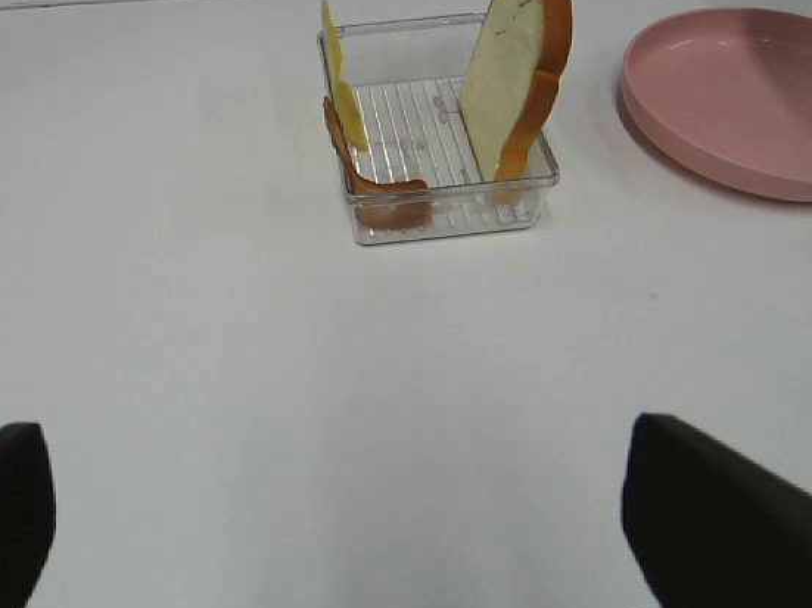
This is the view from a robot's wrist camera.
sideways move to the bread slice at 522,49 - 12 centimetres right
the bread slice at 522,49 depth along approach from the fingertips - 36 centimetres
